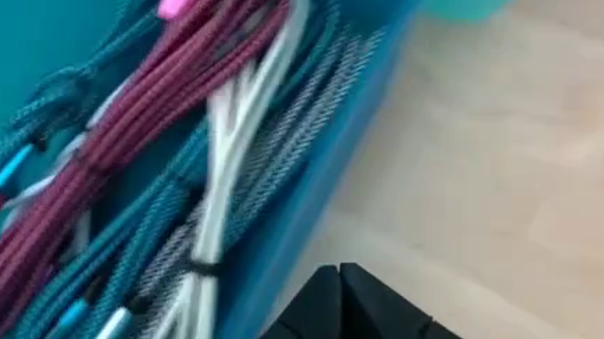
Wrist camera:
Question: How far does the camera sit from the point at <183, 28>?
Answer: 0.148 m

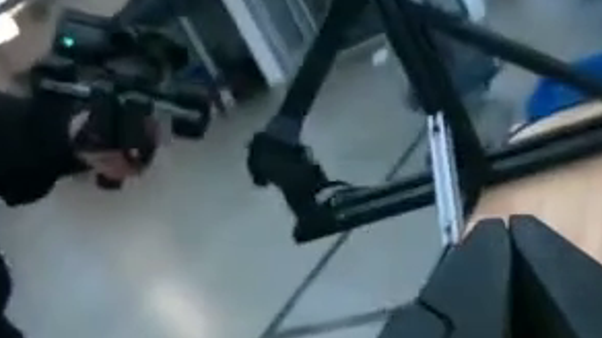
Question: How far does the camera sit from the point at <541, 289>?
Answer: 0.077 m

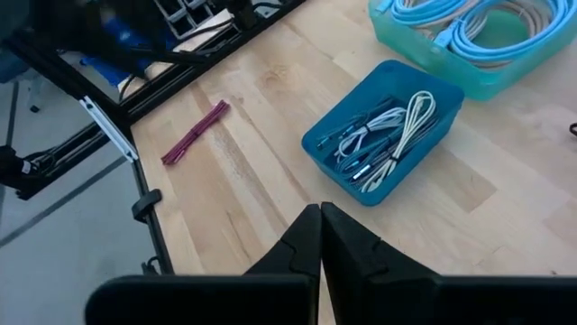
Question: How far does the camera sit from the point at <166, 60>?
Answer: 0.620 m

